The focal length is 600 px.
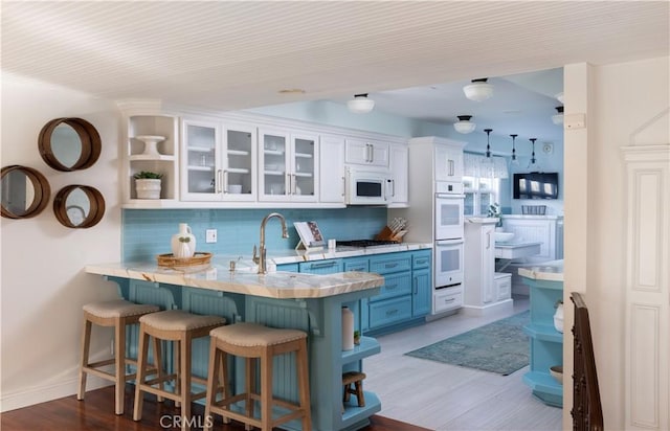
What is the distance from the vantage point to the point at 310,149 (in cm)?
576

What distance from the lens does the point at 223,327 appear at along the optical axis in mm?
3396

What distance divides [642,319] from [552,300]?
0.98 meters

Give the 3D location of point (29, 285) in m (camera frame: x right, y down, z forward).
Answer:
(-2.05, 0.47, 4.00)

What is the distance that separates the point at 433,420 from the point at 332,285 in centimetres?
122

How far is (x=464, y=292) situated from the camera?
7.30 metres

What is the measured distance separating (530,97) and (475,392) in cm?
310

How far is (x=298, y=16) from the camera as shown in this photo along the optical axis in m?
2.48

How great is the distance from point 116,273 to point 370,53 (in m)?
2.35

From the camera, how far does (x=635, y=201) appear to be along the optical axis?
322cm

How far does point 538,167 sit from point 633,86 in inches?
269

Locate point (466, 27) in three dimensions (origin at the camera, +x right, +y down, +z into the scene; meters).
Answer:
(0.58, -0.82, 2.61)

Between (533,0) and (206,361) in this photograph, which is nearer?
(533,0)

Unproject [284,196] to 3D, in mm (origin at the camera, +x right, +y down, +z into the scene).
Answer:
(-461, -176, 5410)

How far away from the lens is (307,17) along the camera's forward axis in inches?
98.2

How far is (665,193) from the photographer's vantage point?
3.14 metres

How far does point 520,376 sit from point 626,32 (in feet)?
9.58

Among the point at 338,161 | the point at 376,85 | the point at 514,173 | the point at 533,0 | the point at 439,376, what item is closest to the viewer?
the point at 533,0

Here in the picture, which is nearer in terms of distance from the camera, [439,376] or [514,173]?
[439,376]

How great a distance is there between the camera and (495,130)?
839cm

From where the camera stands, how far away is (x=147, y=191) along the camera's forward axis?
4.42 metres

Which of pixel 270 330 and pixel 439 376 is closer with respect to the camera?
pixel 270 330

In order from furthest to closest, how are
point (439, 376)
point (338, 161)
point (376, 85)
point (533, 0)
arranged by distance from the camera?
1. point (338, 161)
2. point (439, 376)
3. point (376, 85)
4. point (533, 0)
